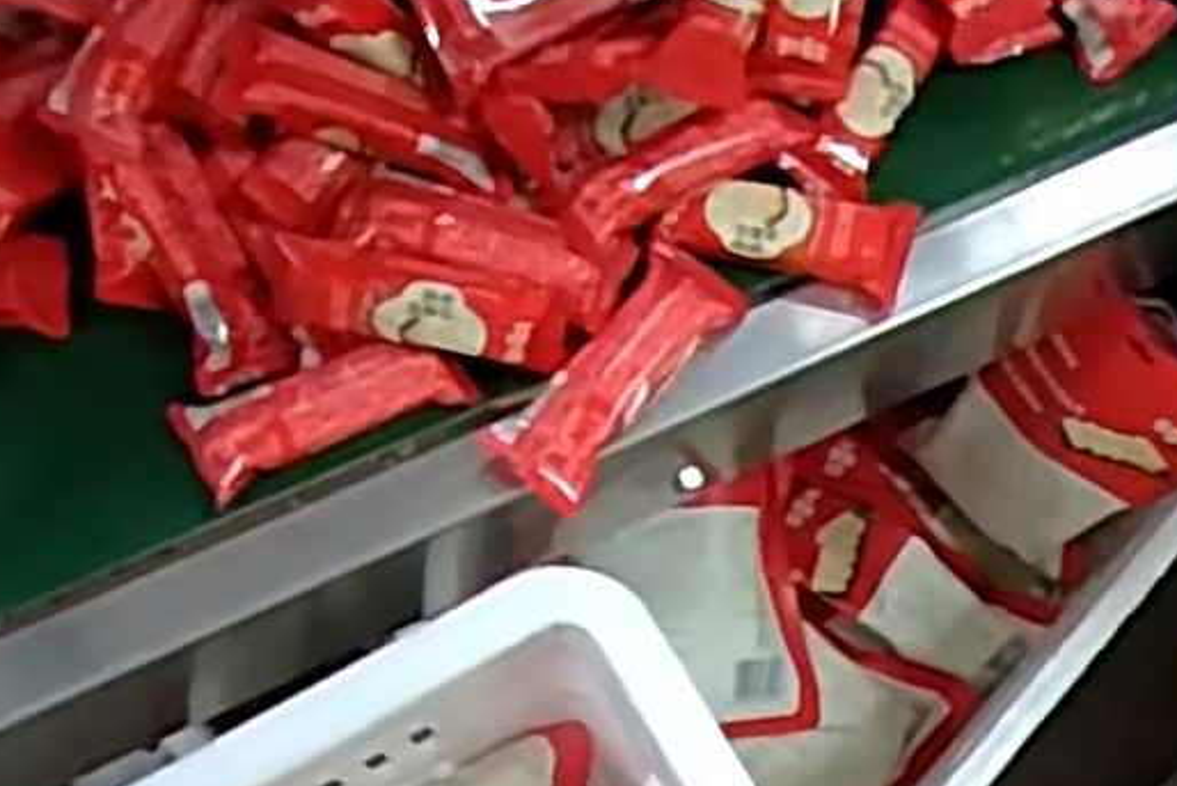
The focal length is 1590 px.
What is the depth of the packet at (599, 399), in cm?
74.0
